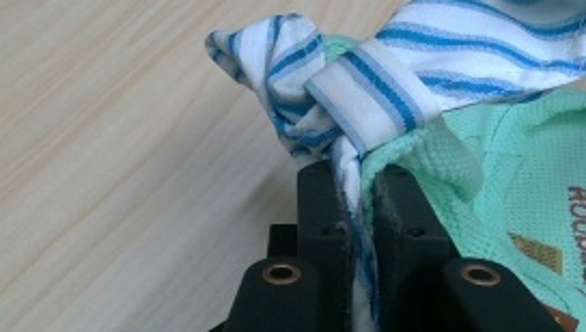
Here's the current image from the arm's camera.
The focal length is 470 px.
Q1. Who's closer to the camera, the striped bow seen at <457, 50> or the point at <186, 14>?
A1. the striped bow seen at <457, 50>

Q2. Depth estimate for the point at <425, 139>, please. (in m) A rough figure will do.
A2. 0.11 meters, roughly.

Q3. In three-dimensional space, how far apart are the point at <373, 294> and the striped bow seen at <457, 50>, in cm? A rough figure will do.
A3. About 6 centimeters.

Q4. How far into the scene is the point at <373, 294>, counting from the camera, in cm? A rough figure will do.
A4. Looks like 9 centimeters.

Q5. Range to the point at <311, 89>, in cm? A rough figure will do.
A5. Roughly 10 centimeters from the viewpoint.

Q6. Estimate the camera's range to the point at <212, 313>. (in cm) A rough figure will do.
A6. That's 19 centimeters.

